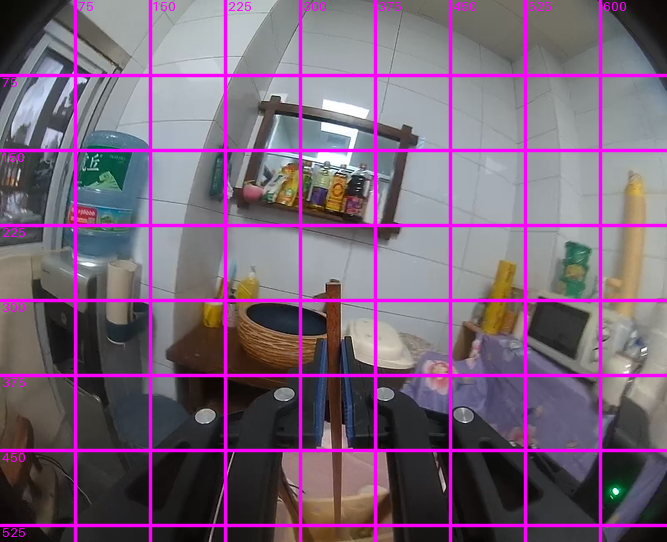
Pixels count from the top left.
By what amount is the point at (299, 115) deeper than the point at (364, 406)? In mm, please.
About 949 mm.
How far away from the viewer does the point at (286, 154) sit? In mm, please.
It's roughly 1083 mm from the lens.
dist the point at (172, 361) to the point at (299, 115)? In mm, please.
My estimate is 1162 mm.
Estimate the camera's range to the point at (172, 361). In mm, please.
About 703 mm from the camera.
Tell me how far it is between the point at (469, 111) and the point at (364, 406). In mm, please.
~1610 mm
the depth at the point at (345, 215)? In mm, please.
The camera is 1045 mm from the point at (345, 215).
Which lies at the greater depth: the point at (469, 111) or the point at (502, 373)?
the point at (469, 111)
